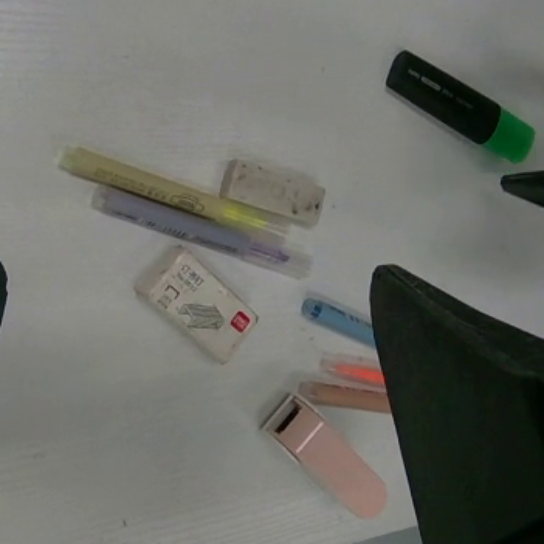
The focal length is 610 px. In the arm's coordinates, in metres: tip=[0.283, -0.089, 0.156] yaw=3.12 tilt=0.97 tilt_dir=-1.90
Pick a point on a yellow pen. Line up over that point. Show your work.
Yellow pen: at (82, 163)
Spot straight below the gripper: (70, 248)
Error right in the image ≈ 0.004 m
Error up in the image ≈ 0.038 m
Image right, in the arm's axes = (cos(yaw), sin(yaw)) = (cos(3.12), sin(3.12)) = (-1.000, 0.022)
Image up, in the arm's axes = (-sin(yaw), cos(yaw)) = (-0.022, -1.000)
Move = error right × image right + error up × image up = 0.004 × (-1.000, 0.022) + 0.038 × (-0.022, -1.000) = (-0.005, -0.038) m
Goal = tip + move = (0.283, -0.089) + (-0.005, -0.038) = (0.278, -0.127) m
Length of the move = √((-0.005)² + (-0.038)²) = 0.038 m
Lined up to begin with (within 0.02 m)? 0.038 ≥ 0.02, so no
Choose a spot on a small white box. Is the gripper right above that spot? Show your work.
Small white box: at (179, 287)
Spot straight below the gripper: (70, 248)
Error right in the image ≈ 0.048 m
Error up in the image ≈ -0.018 m
Image right, in the arm's axes = (cos(yaw), sin(yaw)) = (cos(3.12), sin(3.12)) = (-1.000, 0.022)
Image up, in the arm's axes = (-sin(yaw), cos(yaw)) = (-0.022, -1.000)
Move = error right × image right + error up × image up = 0.048 × (-1.000, 0.022) + (-0.018) × (-0.022, -1.000) = (-0.048, 0.019) m
Goal = tip + move = (0.283, -0.089) + (-0.048, 0.019) = (0.235, -0.070) m
Length of the move = √((-0.048)² + 0.019²) = 0.052 m
Lined up (within 0.02 m)? 0.052 ≥ 0.02, so no
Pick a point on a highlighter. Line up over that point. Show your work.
Highlighter: at (440, 95)
Spot straight below the gripper: (70, 248)
Error right in the image ≈ 0.203 m
Error up in the image ≈ 0.084 m
Image right, in the arm's axes = (cos(yaw), sin(yaw)) = (cos(3.12), sin(3.12)) = (-1.000, 0.022)
Image up, in the arm's axes = (-sin(yaw), cos(yaw)) = (-0.022, -1.000)
Move = error right × image right + error up × image up = 0.203 × (-1.000, 0.022) + 0.084 × (-0.022, -1.000) = (-0.205, -0.080) m
Goal = tip + move = (0.283, -0.089) + (-0.205, -0.080) = (0.078, -0.169) m
Length of the move = √((-0.205)² + (-0.080)²) = 0.220 m
Lined up to begin with (within 0.02 m)? 0.220 ≥ 0.02, so no
